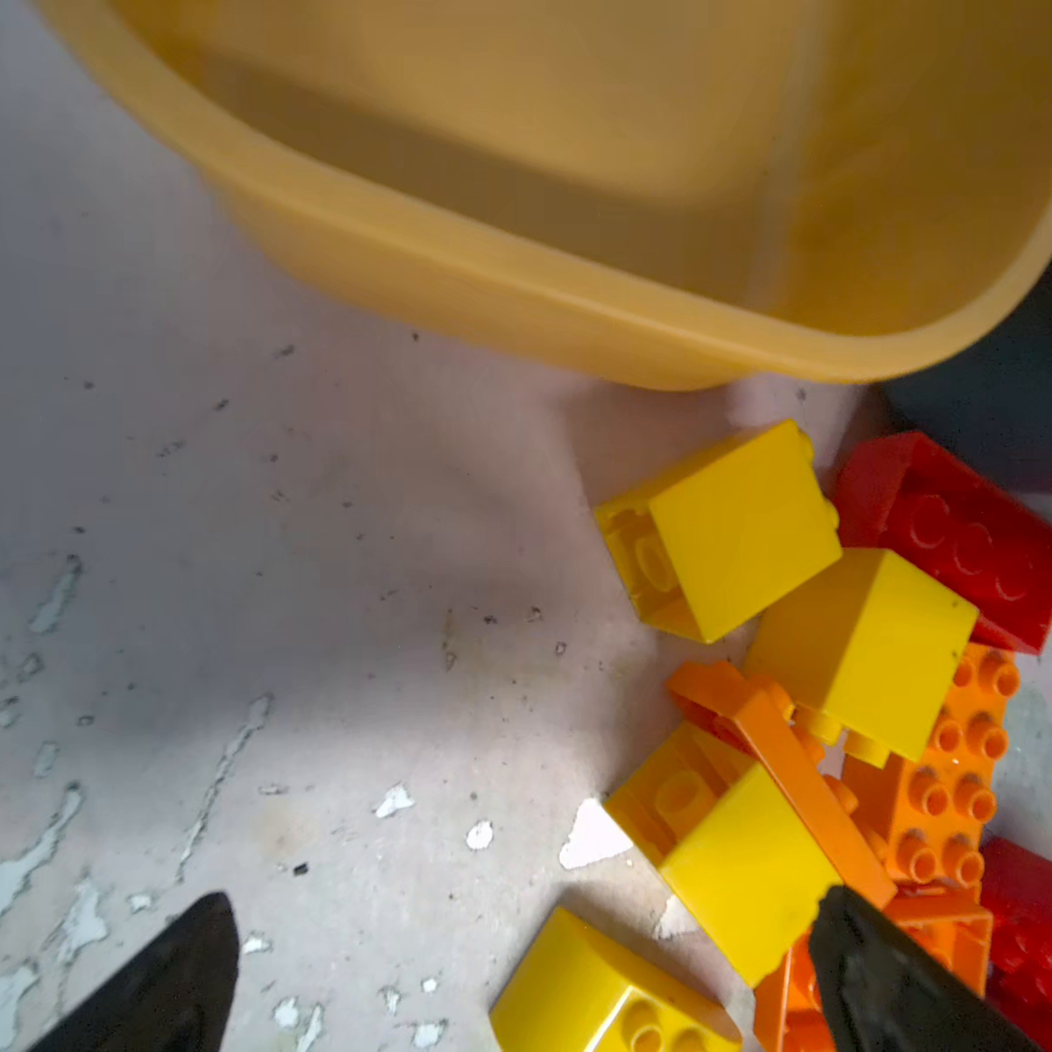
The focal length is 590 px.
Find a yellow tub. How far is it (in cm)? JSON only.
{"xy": [646, 191], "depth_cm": 14.1}
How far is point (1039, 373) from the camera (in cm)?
11.9
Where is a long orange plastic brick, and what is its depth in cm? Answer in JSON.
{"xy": [746, 710], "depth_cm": 12.7}
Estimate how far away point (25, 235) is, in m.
0.11
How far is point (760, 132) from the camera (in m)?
0.15
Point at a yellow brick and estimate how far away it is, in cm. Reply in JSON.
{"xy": [722, 531], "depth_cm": 12.3}
